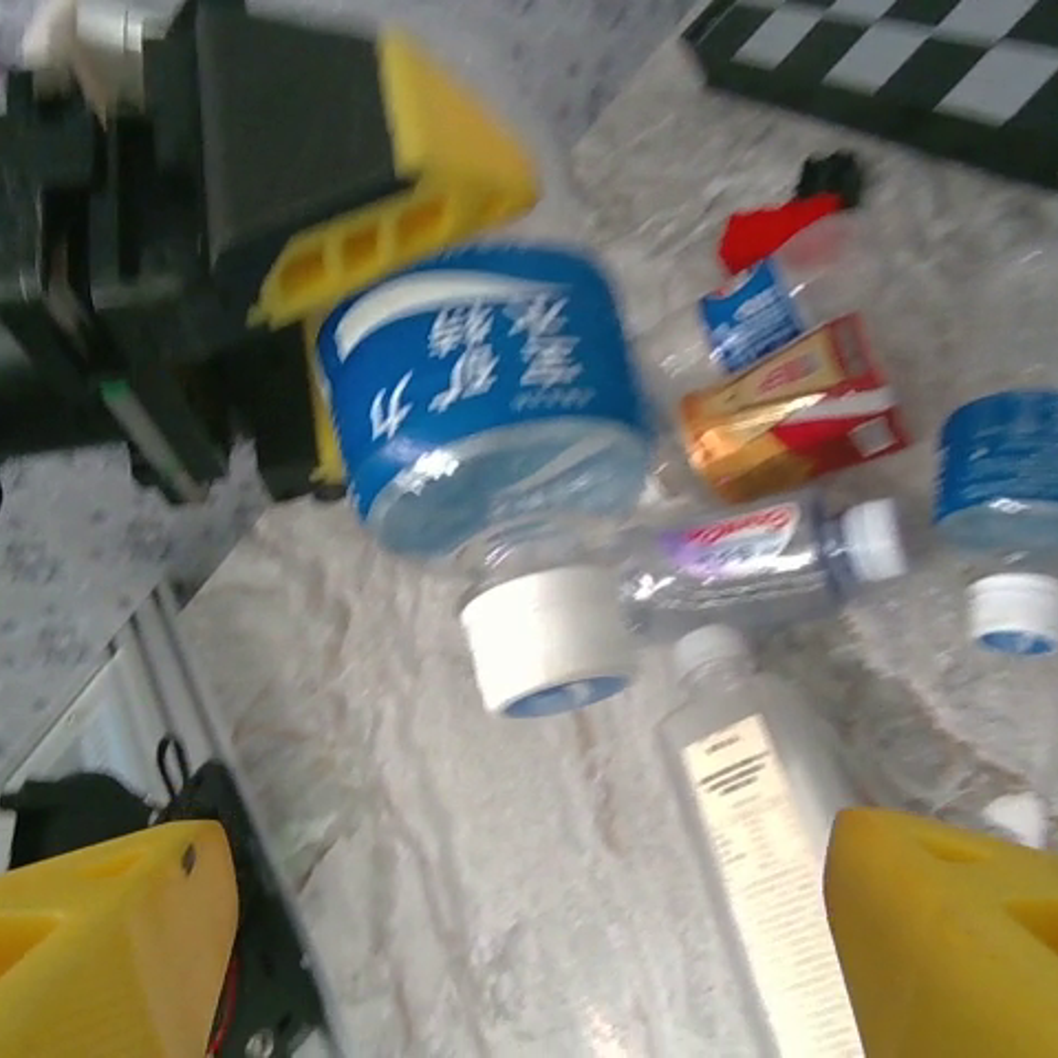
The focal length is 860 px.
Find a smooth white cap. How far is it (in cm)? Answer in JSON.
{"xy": [1019, 611], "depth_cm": 29.6}
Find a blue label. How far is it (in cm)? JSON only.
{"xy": [750, 318], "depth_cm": 41.6}
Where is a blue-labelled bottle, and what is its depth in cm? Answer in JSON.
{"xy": [477, 373], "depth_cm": 15.9}
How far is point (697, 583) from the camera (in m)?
0.37
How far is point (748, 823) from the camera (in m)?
0.30
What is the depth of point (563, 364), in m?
0.16
